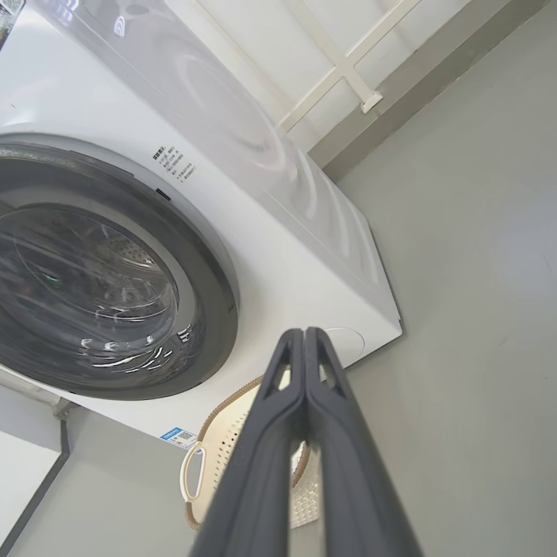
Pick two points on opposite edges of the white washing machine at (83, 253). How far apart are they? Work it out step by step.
True size ≈ 61.7 cm
Opposite edges: (27, 377), (187, 29)
Size in pixels = √((187 - 27)² + (377 - 29)²) = 383 px
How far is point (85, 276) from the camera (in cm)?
59.2
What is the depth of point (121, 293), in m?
0.610
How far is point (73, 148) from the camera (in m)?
0.416
